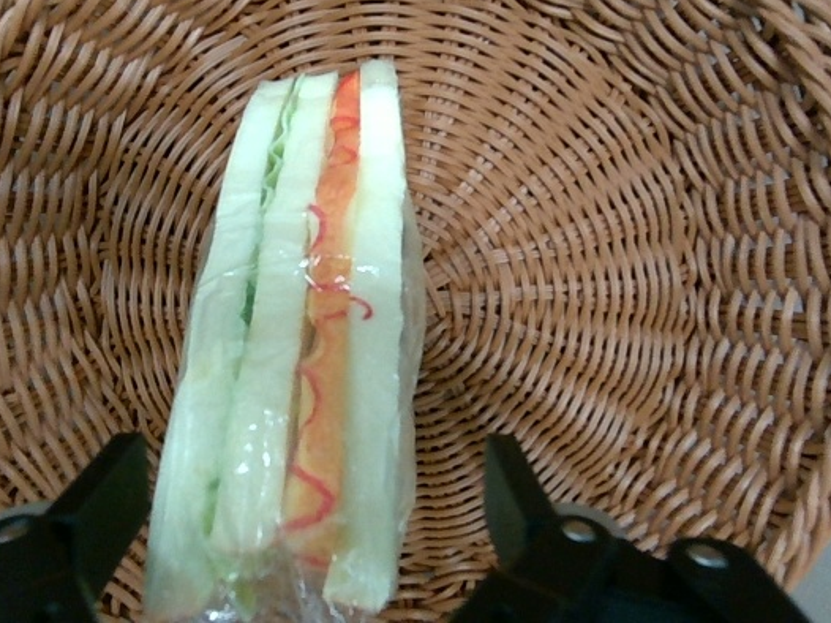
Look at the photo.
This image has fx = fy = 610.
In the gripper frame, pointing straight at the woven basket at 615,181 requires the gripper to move up.
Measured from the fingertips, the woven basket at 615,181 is 13.2 centimeters away.
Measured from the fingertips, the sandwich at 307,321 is 4.6 centimeters away.
